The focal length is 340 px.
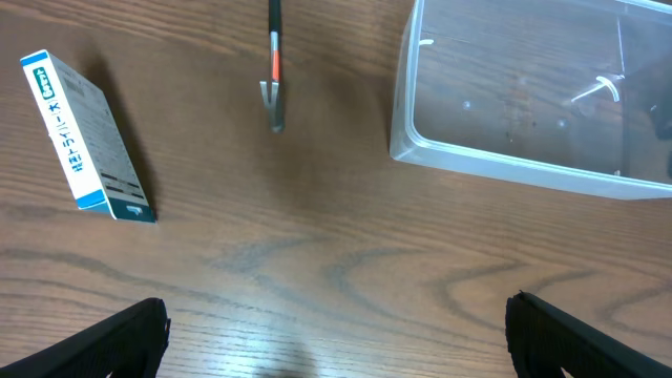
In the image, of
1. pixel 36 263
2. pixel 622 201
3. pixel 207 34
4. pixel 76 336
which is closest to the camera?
pixel 76 336

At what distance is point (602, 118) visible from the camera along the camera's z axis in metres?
0.41

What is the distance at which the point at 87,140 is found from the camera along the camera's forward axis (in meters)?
0.27

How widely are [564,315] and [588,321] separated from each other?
37.9 centimetres

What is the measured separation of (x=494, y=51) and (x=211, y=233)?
1.248 feet

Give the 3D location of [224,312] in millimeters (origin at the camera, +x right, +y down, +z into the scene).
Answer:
(-107, 115, 320)

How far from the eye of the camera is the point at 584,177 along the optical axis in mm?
302

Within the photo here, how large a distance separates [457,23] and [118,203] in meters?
0.40

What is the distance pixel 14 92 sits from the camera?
327 mm

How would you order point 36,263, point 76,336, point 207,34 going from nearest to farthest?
point 76,336
point 36,263
point 207,34

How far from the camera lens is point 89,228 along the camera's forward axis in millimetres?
316

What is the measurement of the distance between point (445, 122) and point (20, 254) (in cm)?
43.6

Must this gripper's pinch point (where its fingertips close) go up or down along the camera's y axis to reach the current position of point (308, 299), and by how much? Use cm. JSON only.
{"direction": "down", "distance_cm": 7.3}

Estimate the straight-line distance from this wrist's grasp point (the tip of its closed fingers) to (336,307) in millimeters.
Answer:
252

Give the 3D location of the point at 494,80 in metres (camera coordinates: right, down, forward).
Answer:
(0.183, -0.129, 0.400)

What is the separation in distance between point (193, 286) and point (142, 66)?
22.9 cm

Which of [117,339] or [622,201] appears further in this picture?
[622,201]

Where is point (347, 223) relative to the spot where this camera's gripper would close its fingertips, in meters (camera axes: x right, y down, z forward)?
(0.010, 0.000, 0.254)

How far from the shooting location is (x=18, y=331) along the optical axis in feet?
0.97

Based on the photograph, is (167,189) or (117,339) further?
(167,189)

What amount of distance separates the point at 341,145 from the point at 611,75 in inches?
14.11

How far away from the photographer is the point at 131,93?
0.34 m

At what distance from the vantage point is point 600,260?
37.9 cm

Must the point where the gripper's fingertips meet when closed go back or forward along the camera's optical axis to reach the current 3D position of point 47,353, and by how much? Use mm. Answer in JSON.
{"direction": "back", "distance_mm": 31}

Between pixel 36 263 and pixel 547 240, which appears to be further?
pixel 547 240

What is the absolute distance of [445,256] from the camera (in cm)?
35.7

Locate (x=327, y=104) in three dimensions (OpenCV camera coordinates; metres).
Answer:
(-0.012, -0.092, 0.368)
